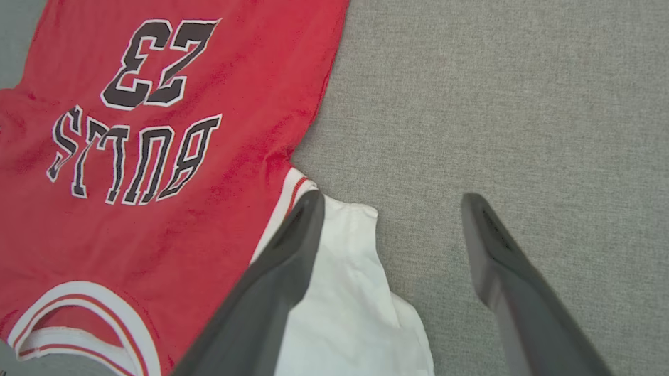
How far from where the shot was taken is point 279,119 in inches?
9.28

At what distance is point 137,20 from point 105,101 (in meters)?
0.074

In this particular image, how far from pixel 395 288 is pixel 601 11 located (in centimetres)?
21.2

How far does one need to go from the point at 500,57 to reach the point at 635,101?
0.081m

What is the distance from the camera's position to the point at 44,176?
306mm

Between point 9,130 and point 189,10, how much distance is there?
191 millimetres

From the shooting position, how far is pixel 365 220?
0.209m

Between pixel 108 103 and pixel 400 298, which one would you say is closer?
pixel 400 298

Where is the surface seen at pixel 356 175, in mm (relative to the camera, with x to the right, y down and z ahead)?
(14, -7, 219)

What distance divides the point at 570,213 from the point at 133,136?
300 mm

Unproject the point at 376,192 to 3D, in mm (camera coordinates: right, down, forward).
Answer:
(26, 3, 214)

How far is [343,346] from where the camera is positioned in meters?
0.207

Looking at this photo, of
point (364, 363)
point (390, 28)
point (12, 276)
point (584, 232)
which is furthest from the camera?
point (12, 276)

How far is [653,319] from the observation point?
0.161m

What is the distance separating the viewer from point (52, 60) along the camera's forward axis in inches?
12.87

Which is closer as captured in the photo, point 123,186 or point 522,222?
point 522,222

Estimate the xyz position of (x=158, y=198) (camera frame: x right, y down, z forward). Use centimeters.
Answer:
(-12.0, 0.7, 25.8)

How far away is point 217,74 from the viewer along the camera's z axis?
263mm

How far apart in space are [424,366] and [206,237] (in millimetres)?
154

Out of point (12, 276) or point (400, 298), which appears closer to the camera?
point (400, 298)

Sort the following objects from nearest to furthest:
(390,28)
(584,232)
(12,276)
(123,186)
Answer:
(584,232) → (390,28) → (123,186) → (12,276)

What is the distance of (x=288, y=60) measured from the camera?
0.803ft

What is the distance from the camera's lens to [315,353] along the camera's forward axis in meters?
0.212
